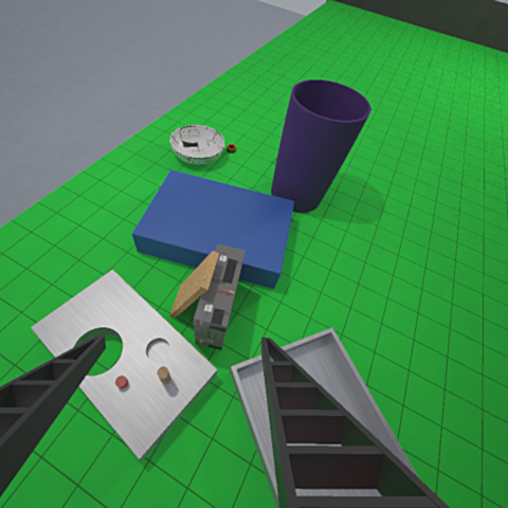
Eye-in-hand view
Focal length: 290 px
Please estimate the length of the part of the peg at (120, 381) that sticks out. Around 8 millimetres
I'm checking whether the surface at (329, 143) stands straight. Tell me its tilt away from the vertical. Around 2°
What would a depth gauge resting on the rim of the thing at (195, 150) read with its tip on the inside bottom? Around 27 millimetres
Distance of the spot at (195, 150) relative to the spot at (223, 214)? Around 190 millimetres
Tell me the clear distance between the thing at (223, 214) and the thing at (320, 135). Around 16 millimetres
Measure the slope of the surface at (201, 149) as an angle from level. Around 2°
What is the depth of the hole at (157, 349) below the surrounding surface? Around 9 millimetres
